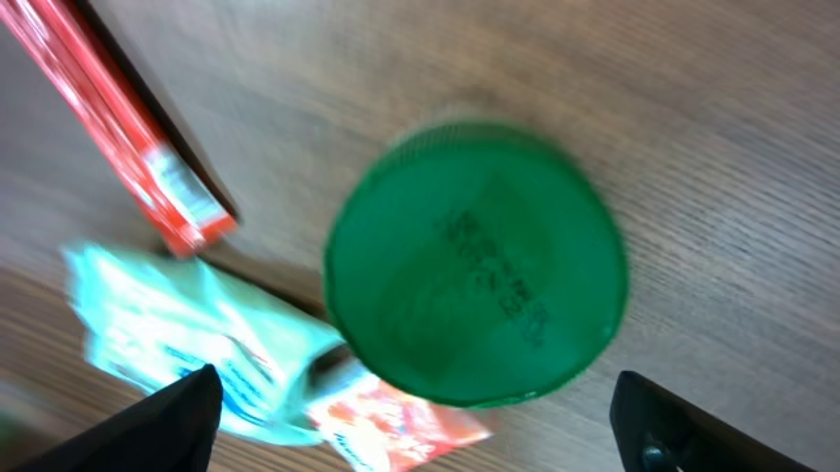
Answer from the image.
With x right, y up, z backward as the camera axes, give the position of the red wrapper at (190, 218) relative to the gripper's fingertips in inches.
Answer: (-3.7, 1.7, -3.3)
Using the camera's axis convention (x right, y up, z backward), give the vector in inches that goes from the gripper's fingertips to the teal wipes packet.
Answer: (-4.1, 0.0, -3.4)
